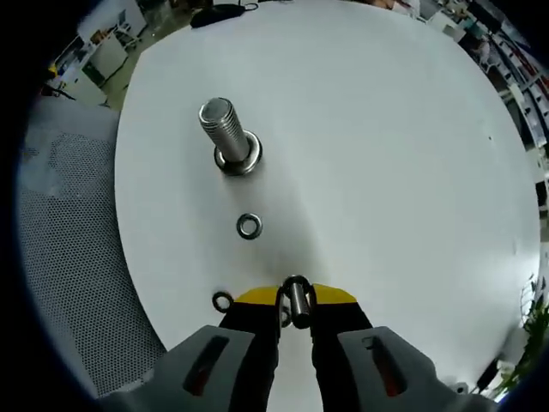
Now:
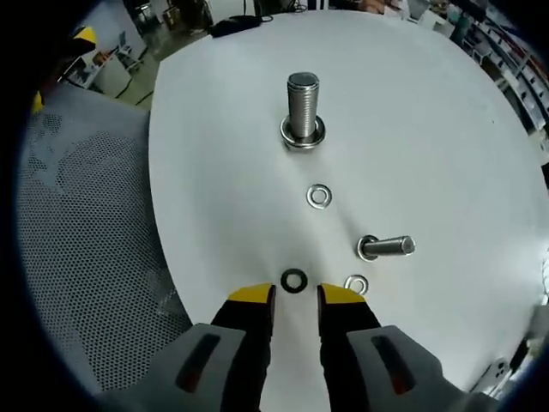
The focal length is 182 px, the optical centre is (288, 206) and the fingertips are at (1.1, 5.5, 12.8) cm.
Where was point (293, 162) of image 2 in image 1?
[229, 186]
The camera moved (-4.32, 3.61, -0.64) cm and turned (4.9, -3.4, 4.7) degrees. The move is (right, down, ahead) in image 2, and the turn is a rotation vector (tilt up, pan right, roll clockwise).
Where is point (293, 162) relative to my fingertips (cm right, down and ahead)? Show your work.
Same point in image 1: (229, 186)
Lens distortion: small
With the camera's turn undone = (229, 186) rotated by (-4.9, 3.4, -4.7) degrees = (240, 206)
Parallax in x = 240 - 293 = -53 px
Pixels from centre = 240 - 288 = -48 px
Depth = (focal length * move right - pixels from centre * move ahead) / parallax = (182 * (-4.32) - (-48) * (-0.64)) / (-53) = (-786.24 - 30.72) / (-53) = -816.96 / (-53) = 15.4 cm
Right of the camera = (x - centre x) * depth / focal length = (293 - 288) * 15.4 / 182 = 0.4 cm
Down from the camera = (y - centre y) * depth / focal length = (162 - 206) * 15.4 / 182 = -3.7 cm
From the fingertips = (right, down, depth) - fingertips = (0.4, -3.7, 15.4) - (1.1, 5.5, 12.8) = (-0.7, -9.2, 2.6) cm
Between the fingers? no
